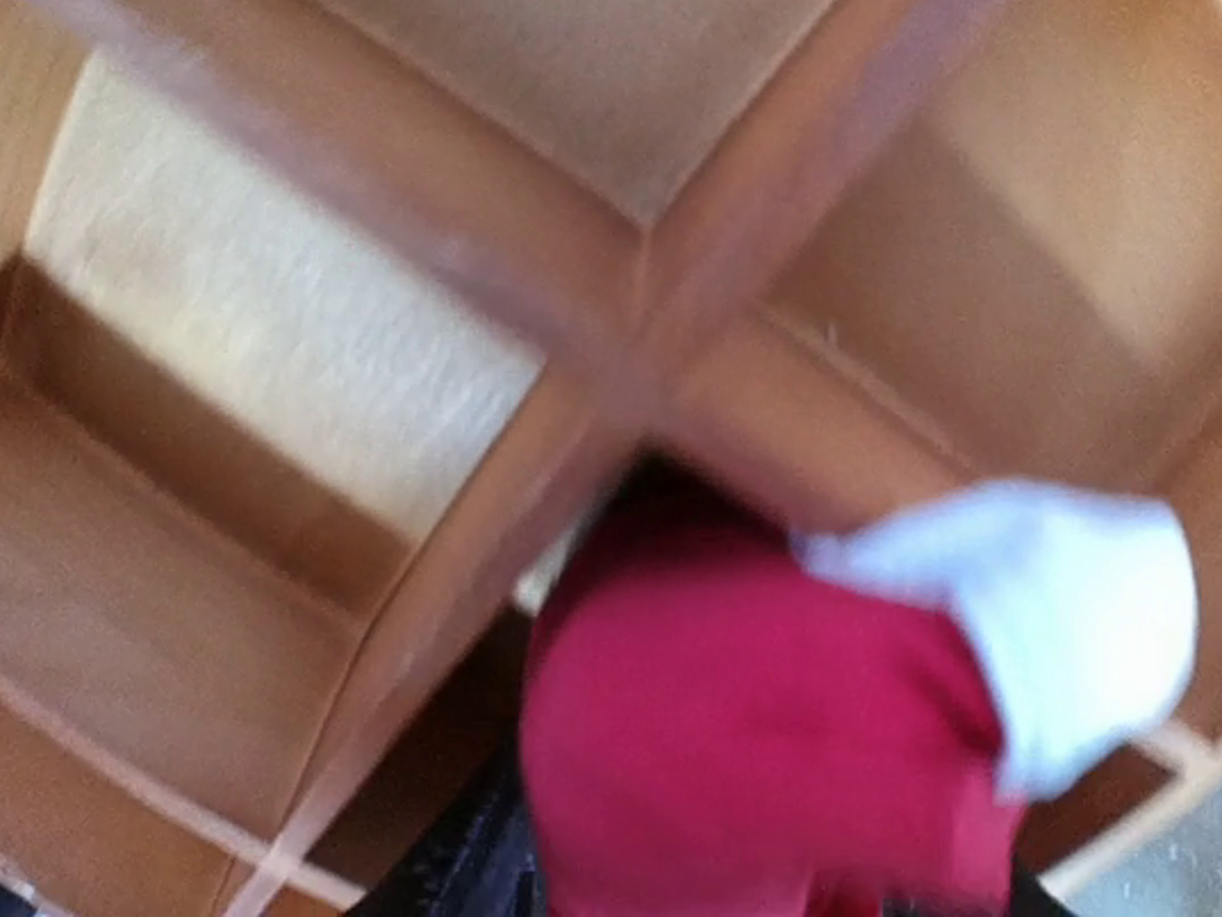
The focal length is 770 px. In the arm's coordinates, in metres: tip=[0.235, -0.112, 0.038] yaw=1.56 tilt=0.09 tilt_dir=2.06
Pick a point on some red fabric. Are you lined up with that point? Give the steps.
Red fabric: pixel (756, 740)
Spot straight below the gripper: (698, 639)
Error right in the image ≈ 0.002 m
Error up in the image ≈ 0.039 m (measured parallel to the ground, though from here the point appears below the landing spot)
Image right, in the arm's axes = (cos(yaw), sin(yaw)) = (cos(1.56), sin(1.56)) = (0.011, 1.000)
Image up, in the arm's axes = (-sin(yaw), cos(yaw)) = (-1.000, 0.011)
Move = error right · image right + error up · image up = 0.002 · (0.011, 1.000) + 0.039 · (-1.000, 0.011) = (-0.039, 0.002) m
Target = tip + move = (0.235, -0.112) + (-0.039, 0.002) = (0.196, -0.110) m
Length of the move = √((-0.039)² + 0.002²) = 0.039 m
Lined up (within 0.02 m)? 0.039 ≥ 0.02, so no
